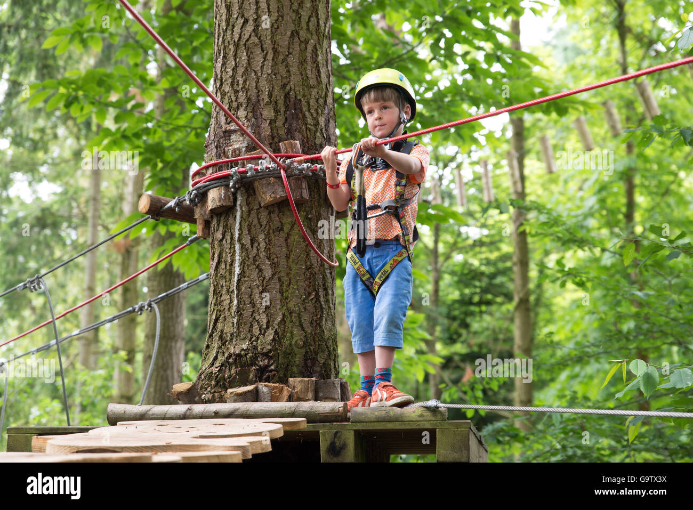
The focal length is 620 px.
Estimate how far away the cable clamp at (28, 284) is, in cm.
392.4
